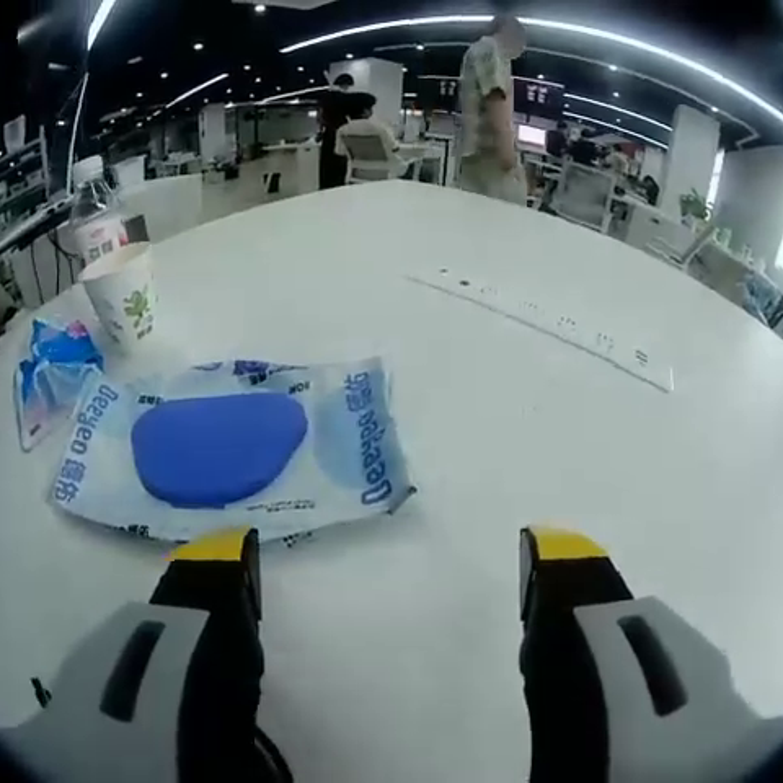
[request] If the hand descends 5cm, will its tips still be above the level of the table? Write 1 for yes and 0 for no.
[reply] 0.
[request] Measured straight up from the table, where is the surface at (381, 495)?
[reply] 1.6cm.
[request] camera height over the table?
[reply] 14.8cm.
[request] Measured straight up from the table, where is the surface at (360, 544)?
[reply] 0.0cm.
